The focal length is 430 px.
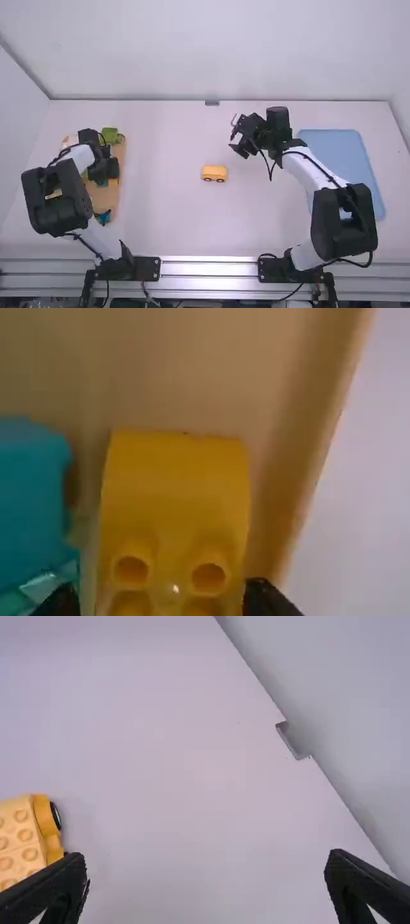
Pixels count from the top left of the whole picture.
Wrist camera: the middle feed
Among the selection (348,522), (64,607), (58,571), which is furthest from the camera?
(348,522)

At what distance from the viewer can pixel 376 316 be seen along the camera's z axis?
0.10m

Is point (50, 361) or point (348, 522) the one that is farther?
point (348, 522)

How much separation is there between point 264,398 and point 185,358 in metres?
0.02

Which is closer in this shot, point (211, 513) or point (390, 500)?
point (211, 513)

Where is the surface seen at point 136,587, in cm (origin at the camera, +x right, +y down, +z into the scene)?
(-1.5, 2.7, 9.2)

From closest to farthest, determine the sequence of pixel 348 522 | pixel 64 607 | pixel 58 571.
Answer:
pixel 64 607, pixel 58 571, pixel 348 522

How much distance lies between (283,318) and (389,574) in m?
0.08

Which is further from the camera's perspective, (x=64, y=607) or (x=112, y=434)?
(x=112, y=434)

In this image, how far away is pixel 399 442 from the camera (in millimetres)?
113

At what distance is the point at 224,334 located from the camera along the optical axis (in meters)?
0.10

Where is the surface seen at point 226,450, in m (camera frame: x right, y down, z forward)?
(0.005, -0.003, 0.102)

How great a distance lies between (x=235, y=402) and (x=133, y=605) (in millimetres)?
53

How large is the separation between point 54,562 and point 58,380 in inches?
1.71

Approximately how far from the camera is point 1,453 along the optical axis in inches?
3.25

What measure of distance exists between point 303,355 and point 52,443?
0.200 ft

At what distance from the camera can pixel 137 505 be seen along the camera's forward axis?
0.302 ft

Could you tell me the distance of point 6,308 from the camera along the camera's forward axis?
0.308 feet

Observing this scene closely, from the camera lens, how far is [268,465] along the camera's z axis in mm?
110

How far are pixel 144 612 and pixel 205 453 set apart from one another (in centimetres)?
3.8

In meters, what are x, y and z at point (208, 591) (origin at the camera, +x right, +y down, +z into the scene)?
(0.001, 0.028, 0.094)

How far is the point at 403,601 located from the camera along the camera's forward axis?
0.426 feet

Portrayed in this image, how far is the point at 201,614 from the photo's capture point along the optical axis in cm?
9.8
